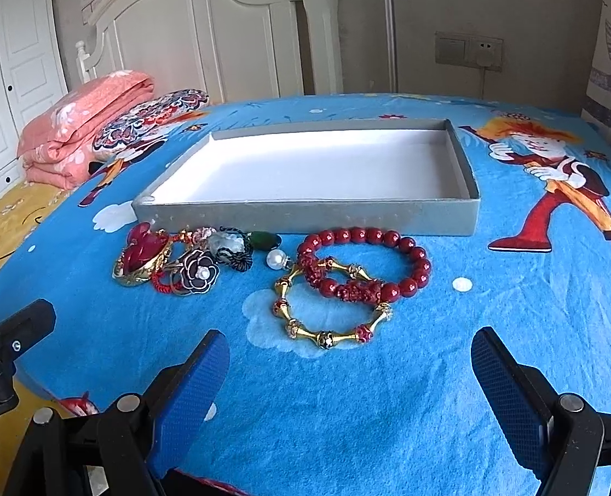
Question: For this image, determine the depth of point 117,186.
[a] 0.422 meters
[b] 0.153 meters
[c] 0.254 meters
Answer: a

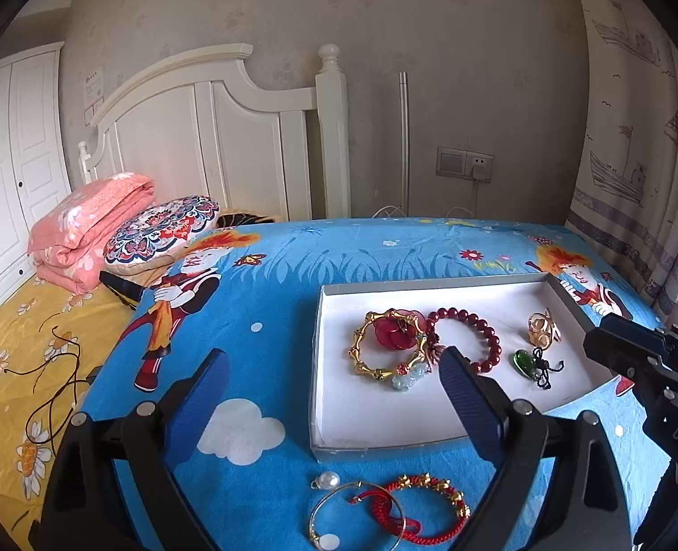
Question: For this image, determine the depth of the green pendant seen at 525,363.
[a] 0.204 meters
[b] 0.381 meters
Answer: a

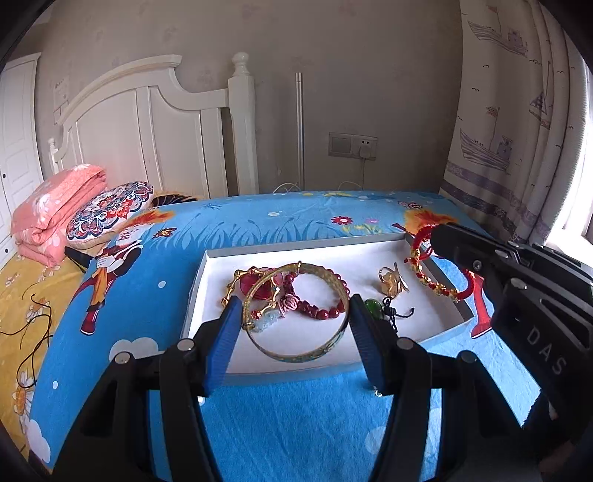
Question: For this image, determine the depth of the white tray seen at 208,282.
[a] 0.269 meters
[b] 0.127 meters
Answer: a

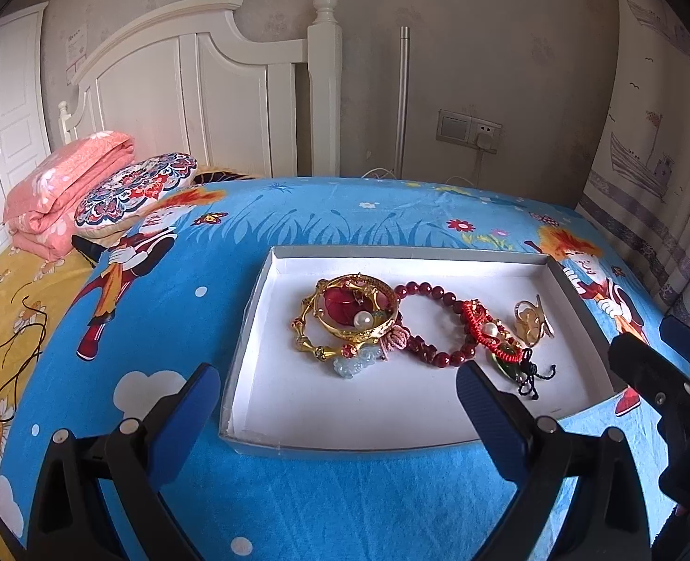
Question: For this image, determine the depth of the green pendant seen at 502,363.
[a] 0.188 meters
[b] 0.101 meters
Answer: a

